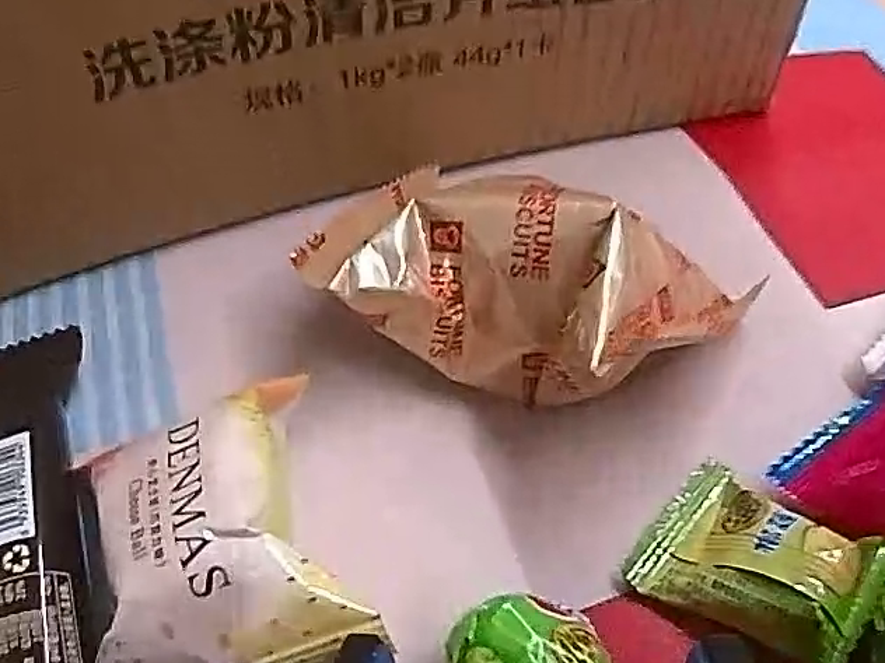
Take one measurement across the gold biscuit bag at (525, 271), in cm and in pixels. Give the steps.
Actual span ≈ 4.4 cm
Endpoints: (455, 383), (579, 188)
Span in the image = √((579 − 455)² + (383 − 188)²) = 231 px
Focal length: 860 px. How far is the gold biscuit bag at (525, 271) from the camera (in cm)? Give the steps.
Distance from the camera = focal length × actual span ÷ span in the image = 860 × 4.4 ÷ 231 = 16.4 cm
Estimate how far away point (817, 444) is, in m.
0.162
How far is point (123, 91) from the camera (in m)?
0.151
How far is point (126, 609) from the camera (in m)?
0.117
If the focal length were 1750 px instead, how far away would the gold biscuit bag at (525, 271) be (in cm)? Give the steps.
Distance from the camera = focal length × actual span ÷ span in the image = 1750 × 4.4 ÷ 231 = 33.3 cm
